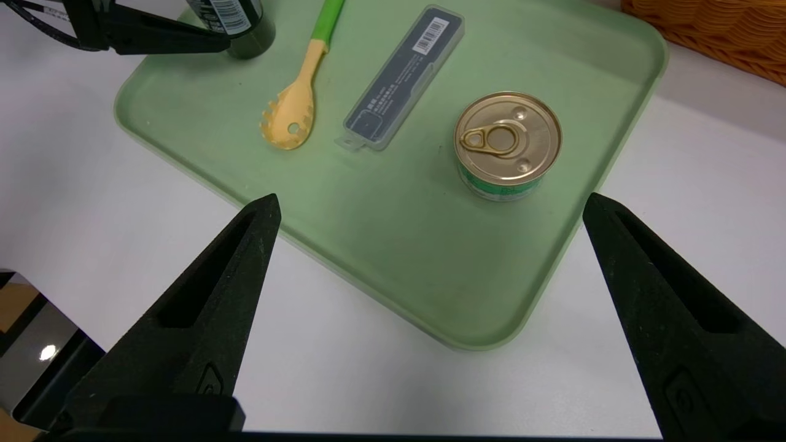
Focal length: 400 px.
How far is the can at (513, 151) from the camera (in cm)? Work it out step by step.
Physical span ≈ 6.5 cm
Endpoints: (461, 113), (544, 173)
Span in pixels = √((544 − 461)² + (173 − 113)²) = 102 px
Depth = focal length × physical span ÷ span in pixels = 400 × 6.5 ÷ 102 = 25.5 cm
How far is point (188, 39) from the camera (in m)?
0.30
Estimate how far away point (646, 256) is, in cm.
8.9
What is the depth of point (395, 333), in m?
0.26
